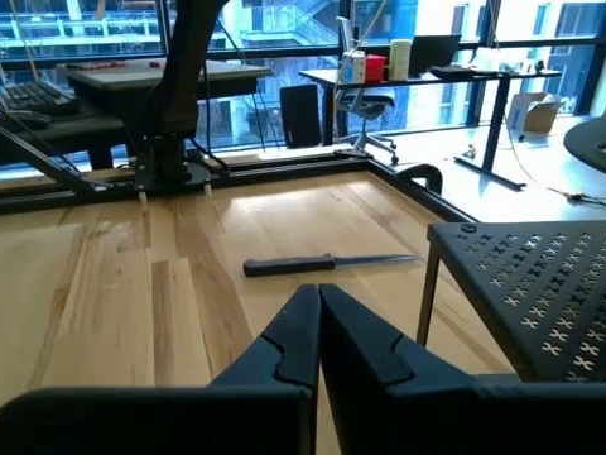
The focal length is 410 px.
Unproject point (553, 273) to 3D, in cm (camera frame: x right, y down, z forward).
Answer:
(13.5, 2.5, 22.5)

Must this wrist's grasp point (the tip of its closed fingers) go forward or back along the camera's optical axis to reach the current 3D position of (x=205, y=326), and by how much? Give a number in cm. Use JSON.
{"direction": "forward", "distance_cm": 28.0}

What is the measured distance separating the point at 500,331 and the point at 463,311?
23.9cm

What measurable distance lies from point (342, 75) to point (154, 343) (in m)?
2.351

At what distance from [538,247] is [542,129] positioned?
4665mm

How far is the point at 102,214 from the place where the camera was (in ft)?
2.034

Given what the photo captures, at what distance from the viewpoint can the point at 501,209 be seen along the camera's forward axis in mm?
2848

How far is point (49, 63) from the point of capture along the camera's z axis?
10.131 ft

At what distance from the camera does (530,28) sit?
4303 millimetres

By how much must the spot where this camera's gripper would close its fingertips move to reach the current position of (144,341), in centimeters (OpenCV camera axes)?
(-15.2, 8.6, 25.9)

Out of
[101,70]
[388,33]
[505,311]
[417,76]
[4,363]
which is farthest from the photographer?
[388,33]

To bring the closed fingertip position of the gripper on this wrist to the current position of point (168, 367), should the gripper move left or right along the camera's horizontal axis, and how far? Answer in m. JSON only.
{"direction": "left", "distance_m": 0.120}

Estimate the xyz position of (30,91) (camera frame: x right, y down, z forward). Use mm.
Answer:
(-732, -365, 1058)

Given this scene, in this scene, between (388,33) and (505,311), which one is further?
(388,33)

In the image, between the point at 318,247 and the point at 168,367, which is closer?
the point at 168,367

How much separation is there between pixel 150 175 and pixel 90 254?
23.2cm

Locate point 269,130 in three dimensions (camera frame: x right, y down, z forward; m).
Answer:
(-0.305, -0.863, 3.662)

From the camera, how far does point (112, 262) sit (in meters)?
0.493

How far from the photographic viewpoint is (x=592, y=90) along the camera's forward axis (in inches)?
187.79

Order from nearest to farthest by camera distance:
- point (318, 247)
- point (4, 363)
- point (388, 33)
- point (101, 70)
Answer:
point (4, 363) < point (318, 247) < point (101, 70) < point (388, 33)

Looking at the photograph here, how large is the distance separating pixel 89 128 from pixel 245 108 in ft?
9.287

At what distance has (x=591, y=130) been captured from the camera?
17.7cm

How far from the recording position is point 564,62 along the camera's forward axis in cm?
458.1

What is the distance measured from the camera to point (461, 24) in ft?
12.794

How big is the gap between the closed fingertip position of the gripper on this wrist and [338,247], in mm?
423

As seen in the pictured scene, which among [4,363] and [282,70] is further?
[282,70]

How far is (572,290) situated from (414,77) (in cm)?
257.7
